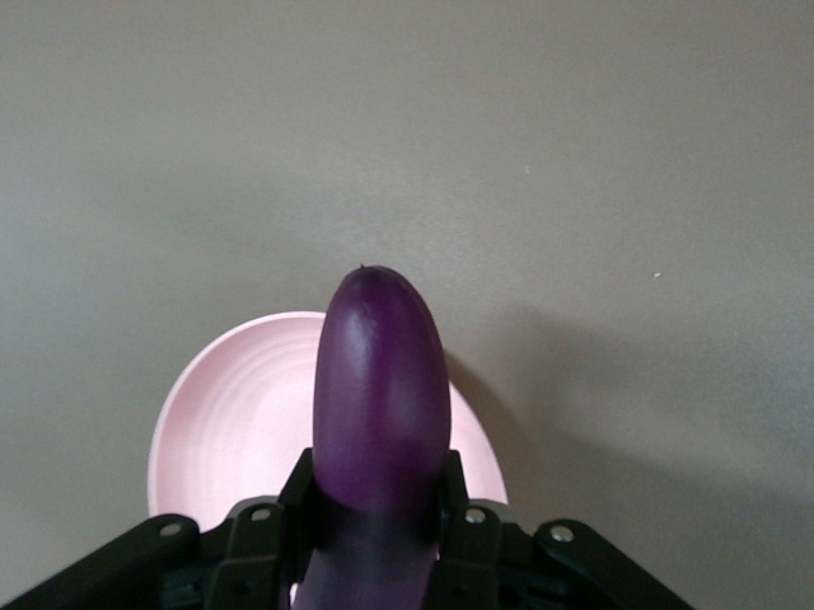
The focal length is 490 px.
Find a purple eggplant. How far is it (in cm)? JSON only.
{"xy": [383, 384], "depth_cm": 12.3}
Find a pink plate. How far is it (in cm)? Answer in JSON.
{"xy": [233, 428], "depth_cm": 27.8}
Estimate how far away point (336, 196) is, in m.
0.268
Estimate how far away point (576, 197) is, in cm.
23.0
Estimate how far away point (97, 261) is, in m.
0.323
